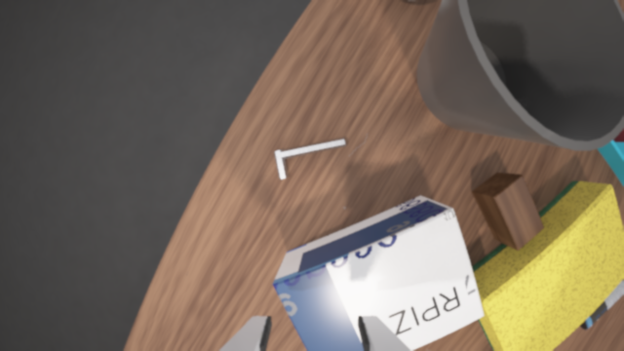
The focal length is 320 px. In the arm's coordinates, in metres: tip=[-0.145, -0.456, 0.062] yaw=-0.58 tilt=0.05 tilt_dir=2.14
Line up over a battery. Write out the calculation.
Battery: pixel (604, 306)
Where the gripper would land: (316, 297)
Error right in the picture ≈ 0.216 m
Error up in the picture ≈ -0.051 m
Picture right, in the arm's axes = (cos(yaw), sin(yaw)) = (cos(-0.58), sin(-0.58)) = (0.836, -0.548)
Picture up, in the arm's axes = (-sin(yaw), cos(yaw)) = (0.548, 0.836)
Move = error right × picture right + error up × picture up = 0.216 × (0.836, -0.548) + (-0.051) × (0.548, 0.836) = (0.153, -0.161) m
Target = tip + move = (-0.145, -0.456) + (0.153, -0.161) = (0.008, -0.617) m
Length of the move = √(0.153² + (-0.161)²) = 0.222 m
Already lined up (within 0.02 m)? 0.222 ≥ 0.02, so no
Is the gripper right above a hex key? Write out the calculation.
Hex key: pixel (303, 151)
Where the gripper would land: (316, 297)
Error right in the picture ≈ -0.007 m
Error up in the picture ≈ 0.060 m
Picture right, in the arm's axes = (cos(yaw), sin(yaw)) = (cos(-0.58), sin(-0.58)) = (0.836, -0.548)
Picture up, in the arm's axes = (-sin(yaw), cos(yaw)) = (0.548, 0.836)
Move = error right × picture right + error up × picture up = -0.007 × (0.836, -0.548) + 0.060 × (0.548, 0.836) = (0.027, 0.054) m
Target = tip + move = (-0.145, -0.456) + (0.027, 0.054) = (-0.118, -0.402) m
Length of the move = √(0.027² + 0.054²) = 0.060 m
Lined up (within 0.02 m)? 0.060 ≥ 0.02, so no
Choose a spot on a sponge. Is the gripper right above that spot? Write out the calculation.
Sponge: pixel (553, 271)
Where the gripper would land: (316, 297)
Error right in the picture ≈ 0.125 m
Error up in the picture ≈ -0.002 m
Picture right, in the arm's axes = (cos(yaw), sin(yaw)) = (cos(-0.58), sin(-0.58)) = (0.836, -0.548)
Picture up, in the arm's axes = (-sin(yaw), cos(yaw)) = (0.548, 0.836)
Move = error right × picture right + error up × picture up = 0.125 × (0.836, -0.548) + (-0.002) × (0.548, 0.836) = (0.103, -0.070) m
Target = tip + move = (-0.145, -0.456) + (0.103, -0.070) = (-0.042, -0.526) m
Length of the move = √(0.103² + (-0.070)²) = 0.125 m
Lined up (within 0.02 m)? 0.125 ≥ 0.02, so no
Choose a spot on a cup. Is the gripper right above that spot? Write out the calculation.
Cup: pixel (534, 63)
Where the gripper would land: (316, 297)
Error right in the picture ≈ 0.114 m
Error up in the picture ≈ 0.107 m
Picture right, in the arm's axes = (cos(yaw), sin(yaw)) = (cos(-0.58), sin(-0.58)) = (0.836, -0.548)
Picture up, in the arm's axes = (-sin(yaw), cos(yaw)) = (0.548, 0.836)
Move = error right × picture right + error up × picture up = 0.114 × (0.836, -0.548) + 0.107 × (0.548, 0.836) = (0.154, 0.027) m
Target = tip + move = (-0.145, -0.456) + (0.154, 0.027) = (0.009, -0.429) m
Length of the move = √(0.154² + 0.027²) = 0.156 m
Lined up (within 0.02 m)? 0.156 ≥ 0.02, so no
